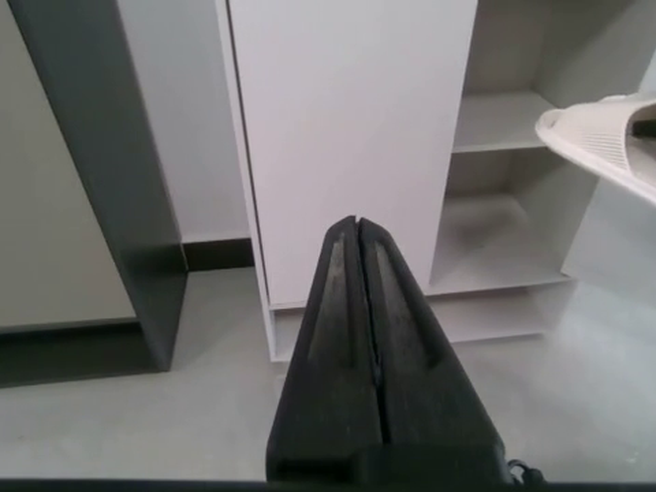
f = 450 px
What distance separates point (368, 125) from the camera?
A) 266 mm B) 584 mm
B
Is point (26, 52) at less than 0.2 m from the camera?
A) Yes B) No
B
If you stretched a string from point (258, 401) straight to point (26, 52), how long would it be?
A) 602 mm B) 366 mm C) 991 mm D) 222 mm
A
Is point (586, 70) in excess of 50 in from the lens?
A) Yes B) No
B
